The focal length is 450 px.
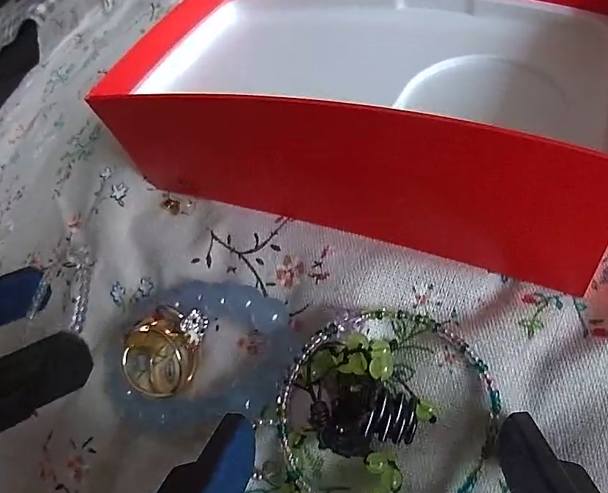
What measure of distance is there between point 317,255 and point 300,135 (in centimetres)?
4.5

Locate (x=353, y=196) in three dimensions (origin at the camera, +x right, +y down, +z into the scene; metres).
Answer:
(0.014, -0.014, 0.128)

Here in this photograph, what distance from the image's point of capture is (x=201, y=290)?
160 mm

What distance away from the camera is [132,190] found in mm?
196

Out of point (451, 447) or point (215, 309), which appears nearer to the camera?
point (451, 447)

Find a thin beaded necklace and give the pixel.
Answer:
[477, 360]

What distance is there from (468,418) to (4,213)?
0.29m

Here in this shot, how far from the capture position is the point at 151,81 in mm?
172

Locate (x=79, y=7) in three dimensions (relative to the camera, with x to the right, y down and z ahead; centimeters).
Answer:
(-32.4, -33.8, 50.8)

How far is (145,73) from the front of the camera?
0.17 meters

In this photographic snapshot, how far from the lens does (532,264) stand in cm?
11.0

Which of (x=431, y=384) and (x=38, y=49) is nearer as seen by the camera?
(x=431, y=384)

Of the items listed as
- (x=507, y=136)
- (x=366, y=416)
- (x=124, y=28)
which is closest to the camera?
(x=507, y=136)

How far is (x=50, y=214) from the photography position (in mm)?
218

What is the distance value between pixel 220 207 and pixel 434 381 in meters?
0.10

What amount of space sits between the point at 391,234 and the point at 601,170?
0.07 metres

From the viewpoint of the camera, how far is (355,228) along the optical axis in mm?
142

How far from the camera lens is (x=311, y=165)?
0.408 ft
